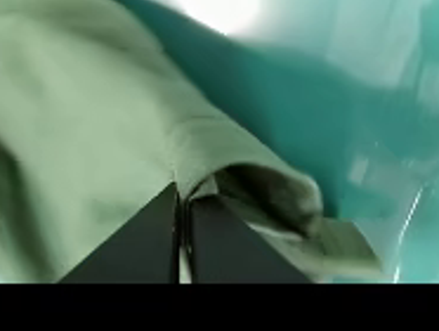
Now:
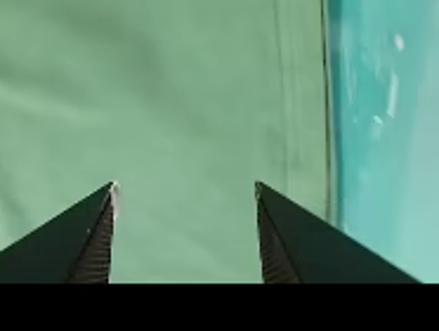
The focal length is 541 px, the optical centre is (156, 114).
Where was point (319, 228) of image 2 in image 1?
on the gripper
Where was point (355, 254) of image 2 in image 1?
on the gripper
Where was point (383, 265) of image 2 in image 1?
on the gripper
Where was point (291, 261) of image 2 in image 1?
on the gripper
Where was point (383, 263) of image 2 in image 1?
on the gripper
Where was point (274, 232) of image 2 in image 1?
on the gripper
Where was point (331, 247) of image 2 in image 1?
on the gripper
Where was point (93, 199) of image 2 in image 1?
on the gripper
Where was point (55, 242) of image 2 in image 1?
on the gripper
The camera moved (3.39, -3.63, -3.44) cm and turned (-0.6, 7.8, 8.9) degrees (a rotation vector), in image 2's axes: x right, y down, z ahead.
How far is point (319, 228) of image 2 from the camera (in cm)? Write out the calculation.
Same point in image 1: it moves with the camera, so can't triangulate
Depth ~ 12.9 cm
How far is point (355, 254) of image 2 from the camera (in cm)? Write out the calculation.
Same point in image 1: it moves with the camera, so can't triangulate
Depth ~ 11.5 cm
